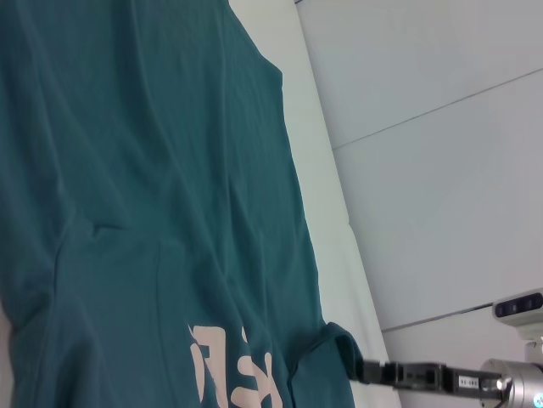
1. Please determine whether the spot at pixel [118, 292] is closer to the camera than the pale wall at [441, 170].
yes
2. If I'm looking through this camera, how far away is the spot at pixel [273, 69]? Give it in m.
roughly 0.730 m
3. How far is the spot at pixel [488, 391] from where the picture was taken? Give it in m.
roughly 0.471 m
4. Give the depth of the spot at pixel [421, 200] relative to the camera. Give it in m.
roughly 0.942 m
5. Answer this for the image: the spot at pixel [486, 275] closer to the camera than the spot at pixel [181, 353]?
no
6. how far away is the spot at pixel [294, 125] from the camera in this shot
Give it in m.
roughly 0.791 m
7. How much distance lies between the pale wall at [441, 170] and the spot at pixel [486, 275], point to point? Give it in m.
roughly 0.203 m
